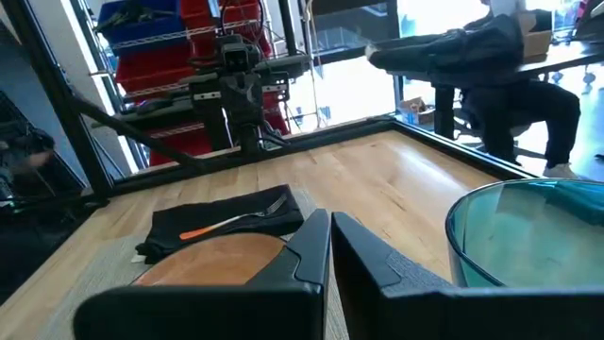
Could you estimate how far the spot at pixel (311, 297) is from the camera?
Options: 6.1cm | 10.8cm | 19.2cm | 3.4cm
3.4cm

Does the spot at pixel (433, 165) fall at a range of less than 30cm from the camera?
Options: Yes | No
No

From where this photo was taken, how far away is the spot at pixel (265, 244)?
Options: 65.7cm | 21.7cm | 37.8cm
37.8cm

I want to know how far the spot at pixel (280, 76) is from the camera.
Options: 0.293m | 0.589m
0.589m

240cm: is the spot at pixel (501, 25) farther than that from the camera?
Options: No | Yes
No

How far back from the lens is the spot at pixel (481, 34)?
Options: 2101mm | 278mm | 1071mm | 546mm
1071mm

